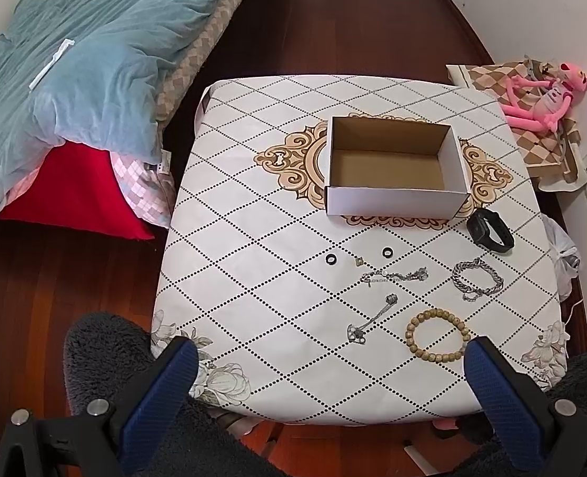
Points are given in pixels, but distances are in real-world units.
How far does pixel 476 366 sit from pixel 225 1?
42.54 inches

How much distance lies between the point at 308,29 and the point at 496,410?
174.2 centimetres

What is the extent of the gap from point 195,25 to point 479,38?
1.389m

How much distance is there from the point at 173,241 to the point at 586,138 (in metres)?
1.067

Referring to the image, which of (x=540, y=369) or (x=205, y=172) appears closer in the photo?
(x=540, y=369)

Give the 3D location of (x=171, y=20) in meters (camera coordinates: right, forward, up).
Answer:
(-0.282, 0.557, 0.477)

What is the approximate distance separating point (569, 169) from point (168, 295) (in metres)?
1.047

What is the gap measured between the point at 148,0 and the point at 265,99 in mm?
464

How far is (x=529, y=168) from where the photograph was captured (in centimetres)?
69.5

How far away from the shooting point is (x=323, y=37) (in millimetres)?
1363

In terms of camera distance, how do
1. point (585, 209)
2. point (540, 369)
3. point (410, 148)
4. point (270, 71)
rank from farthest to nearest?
1. point (270, 71)
2. point (585, 209)
3. point (410, 148)
4. point (540, 369)

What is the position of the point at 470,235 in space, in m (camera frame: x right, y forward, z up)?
(0.244, 0.400, 0.005)

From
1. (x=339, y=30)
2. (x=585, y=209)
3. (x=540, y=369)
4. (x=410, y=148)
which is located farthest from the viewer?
(x=339, y=30)

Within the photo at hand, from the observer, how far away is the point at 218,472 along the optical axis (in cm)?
26.5

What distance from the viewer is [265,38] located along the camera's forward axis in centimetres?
139.4

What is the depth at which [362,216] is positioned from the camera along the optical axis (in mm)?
426

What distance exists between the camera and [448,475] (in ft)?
0.884

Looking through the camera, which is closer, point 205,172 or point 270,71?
point 205,172

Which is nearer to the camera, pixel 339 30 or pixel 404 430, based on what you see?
pixel 404 430

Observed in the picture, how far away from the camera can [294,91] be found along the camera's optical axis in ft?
1.790

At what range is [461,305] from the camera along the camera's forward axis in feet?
1.186

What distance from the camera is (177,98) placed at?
24.86 inches

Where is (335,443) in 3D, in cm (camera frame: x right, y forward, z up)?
(8.9, 66.5, -49.5)
